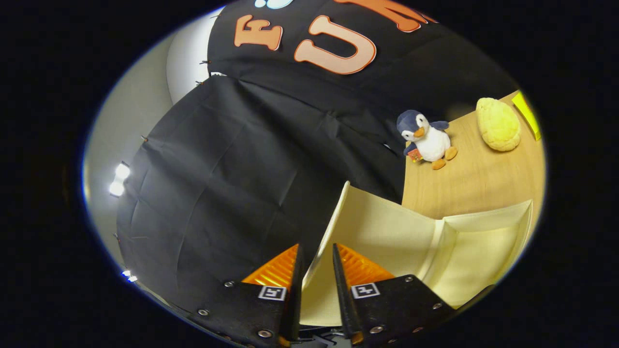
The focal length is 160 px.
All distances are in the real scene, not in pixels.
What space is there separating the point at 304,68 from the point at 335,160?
0.579 metres

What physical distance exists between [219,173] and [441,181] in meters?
0.905

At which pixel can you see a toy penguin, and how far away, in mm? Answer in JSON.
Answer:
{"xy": [425, 137], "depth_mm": 367}

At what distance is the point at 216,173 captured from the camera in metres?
0.665

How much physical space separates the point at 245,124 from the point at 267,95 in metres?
0.234

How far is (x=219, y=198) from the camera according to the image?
635 mm

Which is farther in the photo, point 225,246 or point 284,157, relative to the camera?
point 284,157

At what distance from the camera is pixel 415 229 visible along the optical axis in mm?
181

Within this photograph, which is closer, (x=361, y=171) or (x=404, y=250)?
(x=404, y=250)

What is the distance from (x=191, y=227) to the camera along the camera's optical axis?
54.6 cm

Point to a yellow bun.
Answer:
[498, 123]

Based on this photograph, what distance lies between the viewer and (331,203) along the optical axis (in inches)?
30.81

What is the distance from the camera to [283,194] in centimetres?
72.6

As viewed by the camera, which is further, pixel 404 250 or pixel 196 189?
pixel 196 189

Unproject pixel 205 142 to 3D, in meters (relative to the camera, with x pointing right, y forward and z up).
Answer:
(-0.586, 0.688, 0.231)

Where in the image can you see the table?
(474,183)

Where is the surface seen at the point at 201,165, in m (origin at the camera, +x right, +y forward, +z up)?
(-0.572, 0.653, 0.085)

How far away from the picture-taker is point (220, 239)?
579 mm

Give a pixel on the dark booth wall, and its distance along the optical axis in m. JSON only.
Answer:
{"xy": [232, 164], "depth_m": 0.700}

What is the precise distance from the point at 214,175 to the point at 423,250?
82.3 cm

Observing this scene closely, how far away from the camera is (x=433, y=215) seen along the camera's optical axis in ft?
1.191

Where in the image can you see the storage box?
(478, 251)
